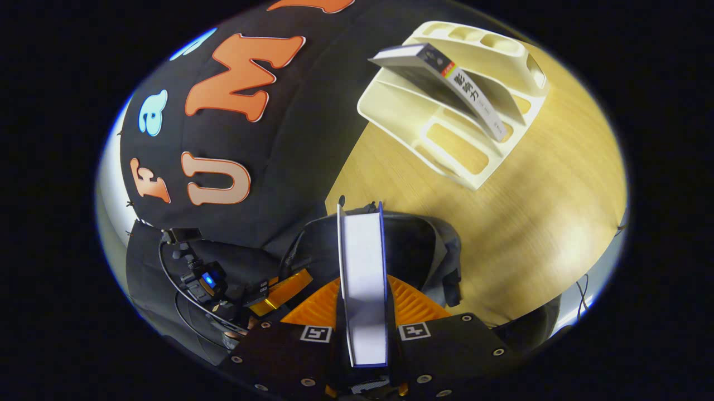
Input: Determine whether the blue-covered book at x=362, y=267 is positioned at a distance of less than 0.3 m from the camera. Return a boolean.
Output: True
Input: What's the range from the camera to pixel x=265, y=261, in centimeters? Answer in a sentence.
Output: The distance between the lens and pixel x=265, y=261 is 85.8 cm.
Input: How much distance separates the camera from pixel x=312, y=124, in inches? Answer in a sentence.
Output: In camera coordinates, pixel x=312, y=124 has a depth of 21.5 in.
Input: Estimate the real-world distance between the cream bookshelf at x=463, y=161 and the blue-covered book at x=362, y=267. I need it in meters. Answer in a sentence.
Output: The Euclidean distance from the cream bookshelf at x=463, y=161 to the blue-covered book at x=362, y=267 measures 0.314 m.
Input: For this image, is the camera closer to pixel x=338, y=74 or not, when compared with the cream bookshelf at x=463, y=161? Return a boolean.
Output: False
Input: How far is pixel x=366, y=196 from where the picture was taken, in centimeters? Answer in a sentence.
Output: From the viewpoint of this photo, pixel x=366, y=196 is 59.4 cm away.
